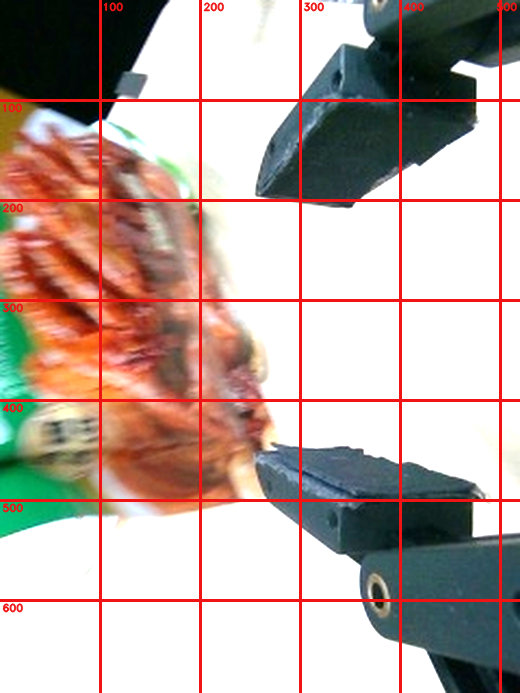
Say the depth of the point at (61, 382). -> 5.6 inches
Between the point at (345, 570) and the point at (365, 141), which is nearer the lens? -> the point at (365, 141)
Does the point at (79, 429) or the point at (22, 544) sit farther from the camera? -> the point at (22, 544)
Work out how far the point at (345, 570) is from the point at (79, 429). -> 4.4 inches
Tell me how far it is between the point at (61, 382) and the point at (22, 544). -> 10.2 inches
